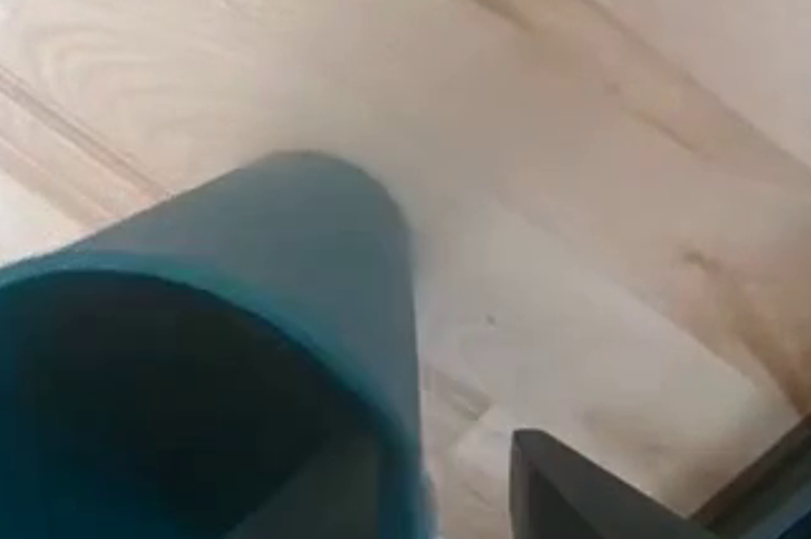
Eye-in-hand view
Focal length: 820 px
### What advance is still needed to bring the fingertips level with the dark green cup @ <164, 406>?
roughly 4.6 cm

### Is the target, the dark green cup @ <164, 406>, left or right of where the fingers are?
left

